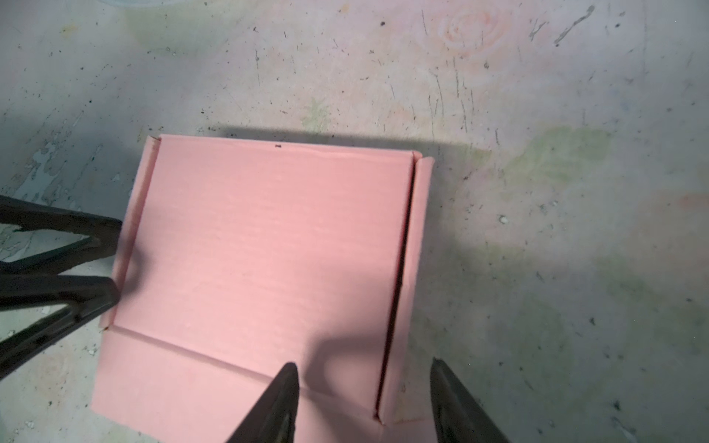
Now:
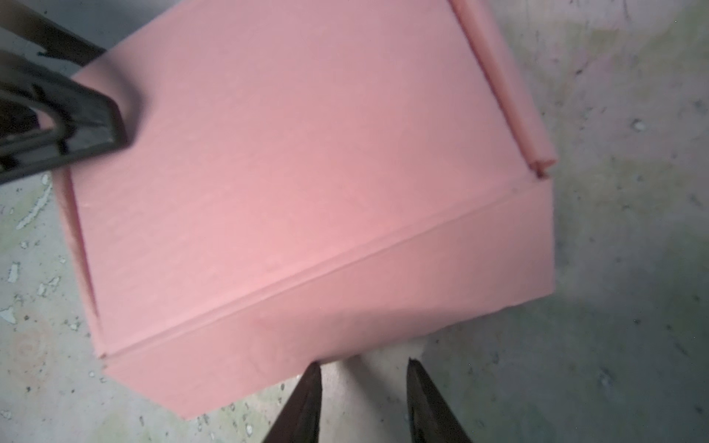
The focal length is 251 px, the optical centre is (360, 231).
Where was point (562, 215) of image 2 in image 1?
[451, 282]
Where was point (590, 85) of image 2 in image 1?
[472, 188]
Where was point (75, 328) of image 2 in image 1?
[93, 353]
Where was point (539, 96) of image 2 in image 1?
[439, 194]
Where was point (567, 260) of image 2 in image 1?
[454, 316]
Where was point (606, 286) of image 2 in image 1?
[480, 336]
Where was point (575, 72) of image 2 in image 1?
[462, 178]
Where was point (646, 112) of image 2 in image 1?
[508, 210]
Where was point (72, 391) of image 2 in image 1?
[86, 405]
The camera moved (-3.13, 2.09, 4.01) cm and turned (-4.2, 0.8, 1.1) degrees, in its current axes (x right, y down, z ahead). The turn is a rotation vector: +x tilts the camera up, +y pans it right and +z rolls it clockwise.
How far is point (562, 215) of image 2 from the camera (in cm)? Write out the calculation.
In image 1: (451, 282)
Lens distortion: small
Corrected for the turn = (451, 282) rotated by (4.2, -0.8, -1.1) degrees = (447, 261)
Disparity in x = 447 - 562 = -115 px
Pixels from centre = 447 - 360 = 87 px
Depth = (focal length * move right - pixels from centre * move ahead) / disparity = (251 * (-3.13) - 87 * 4.01) / (-115) = (-785.63 - 348.87) / (-115) = -1134.5 / (-115) = 9.9 cm
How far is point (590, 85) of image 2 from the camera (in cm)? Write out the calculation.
In image 1: (472, 188)
Lens distortion: small, but non-square pixels can throw off triangulation
Depth by eye: about 10.1 cm
